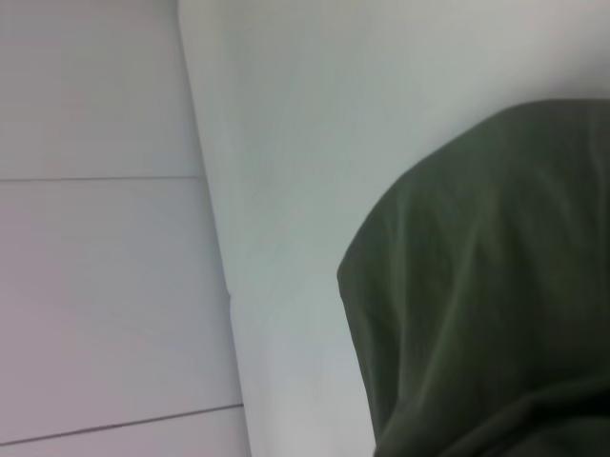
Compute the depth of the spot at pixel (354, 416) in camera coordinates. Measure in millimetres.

474 millimeters

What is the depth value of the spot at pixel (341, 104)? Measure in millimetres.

457 millimeters

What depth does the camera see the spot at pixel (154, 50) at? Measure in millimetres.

1064 millimeters

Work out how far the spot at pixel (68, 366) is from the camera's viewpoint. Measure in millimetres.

806 millimeters

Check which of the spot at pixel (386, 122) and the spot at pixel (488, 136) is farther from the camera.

The spot at pixel (386, 122)

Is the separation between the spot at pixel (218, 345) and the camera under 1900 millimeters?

Yes

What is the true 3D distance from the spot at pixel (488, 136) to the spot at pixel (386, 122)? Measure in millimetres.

159 millimeters

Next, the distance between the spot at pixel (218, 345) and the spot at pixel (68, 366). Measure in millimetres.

211 millimeters

